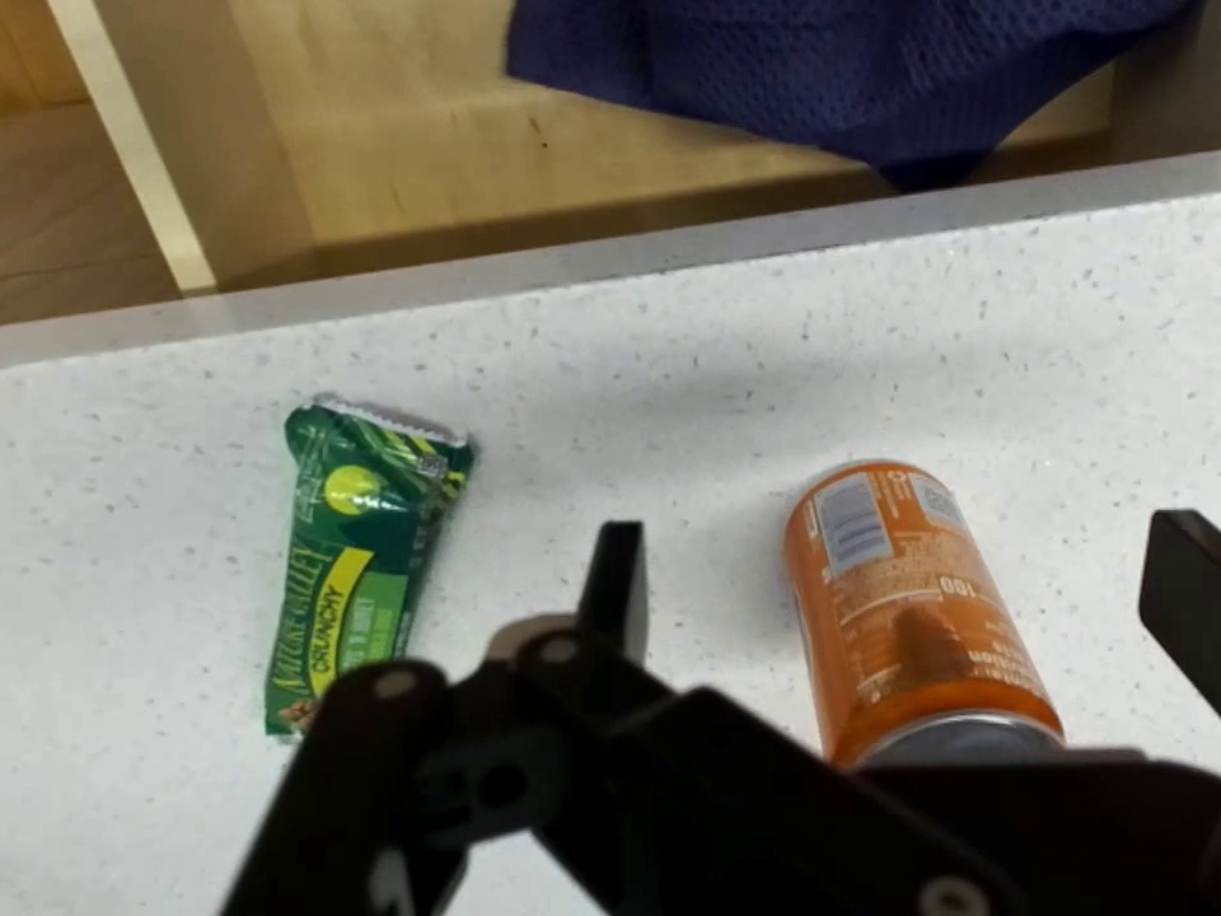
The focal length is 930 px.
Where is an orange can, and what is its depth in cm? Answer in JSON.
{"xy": [931, 697], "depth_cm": 21.2}
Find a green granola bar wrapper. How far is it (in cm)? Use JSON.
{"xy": [383, 466], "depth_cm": 26.6}
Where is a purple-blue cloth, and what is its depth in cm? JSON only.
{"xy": [897, 84], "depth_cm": 31.6}
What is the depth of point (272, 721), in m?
0.308
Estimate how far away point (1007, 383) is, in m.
0.282
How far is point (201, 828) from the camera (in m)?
0.357
